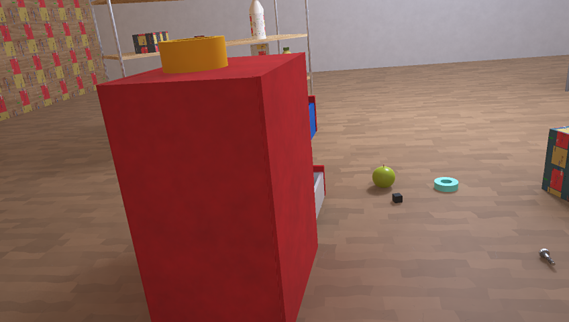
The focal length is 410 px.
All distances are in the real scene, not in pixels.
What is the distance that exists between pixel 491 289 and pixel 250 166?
526 millimetres

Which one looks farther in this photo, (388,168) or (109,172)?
(109,172)

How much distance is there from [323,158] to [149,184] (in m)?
0.971

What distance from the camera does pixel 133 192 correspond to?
25.19 inches

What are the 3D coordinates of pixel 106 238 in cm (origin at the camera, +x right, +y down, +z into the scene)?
(-46.8, 20.3, 108.5)

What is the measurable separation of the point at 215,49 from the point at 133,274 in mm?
548

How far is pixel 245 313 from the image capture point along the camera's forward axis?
0.670 m

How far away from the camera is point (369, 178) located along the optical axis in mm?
1319

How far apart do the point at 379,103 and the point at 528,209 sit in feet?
4.474

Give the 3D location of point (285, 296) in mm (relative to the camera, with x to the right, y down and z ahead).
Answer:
(2, 216, 659)

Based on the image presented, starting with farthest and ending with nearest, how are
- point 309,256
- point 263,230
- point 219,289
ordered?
1. point 309,256
2. point 219,289
3. point 263,230

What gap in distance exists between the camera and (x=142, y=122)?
23.34 inches

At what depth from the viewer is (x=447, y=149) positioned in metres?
1.513

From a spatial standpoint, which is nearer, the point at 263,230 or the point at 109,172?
the point at 263,230

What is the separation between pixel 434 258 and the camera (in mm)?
875

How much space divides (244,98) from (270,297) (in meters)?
0.315

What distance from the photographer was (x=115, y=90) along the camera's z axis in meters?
0.586

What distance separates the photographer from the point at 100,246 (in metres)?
1.046

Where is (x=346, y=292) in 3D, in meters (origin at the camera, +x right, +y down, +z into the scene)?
(0.119, 0.253, 0.795)

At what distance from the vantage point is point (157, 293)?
0.701 m

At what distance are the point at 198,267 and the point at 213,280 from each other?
0.031 metres

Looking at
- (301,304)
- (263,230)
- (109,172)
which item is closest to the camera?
(263,230)
